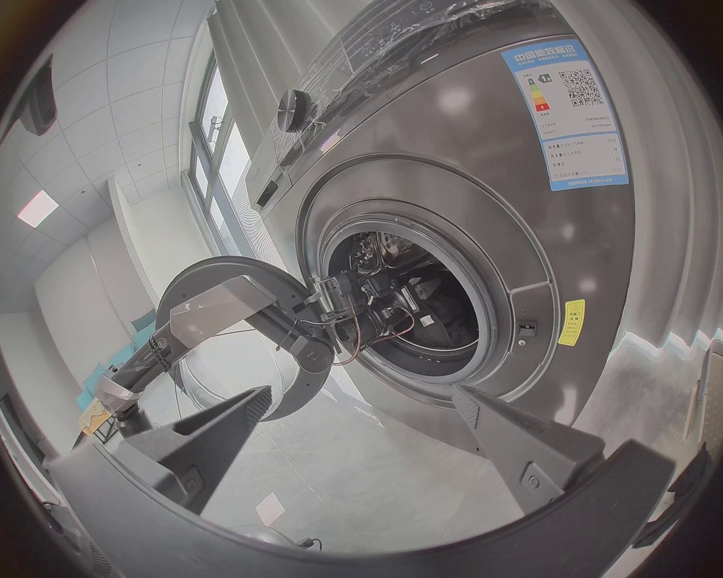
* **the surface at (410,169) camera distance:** 16.6 centimeters
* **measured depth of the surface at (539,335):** 15.9 centimeters
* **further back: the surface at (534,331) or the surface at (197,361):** the surface at (197,361)
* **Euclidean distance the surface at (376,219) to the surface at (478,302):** 15.0 centimeters
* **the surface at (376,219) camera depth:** 22.6 centimeters
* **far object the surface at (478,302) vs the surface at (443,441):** the surface at (443,441)
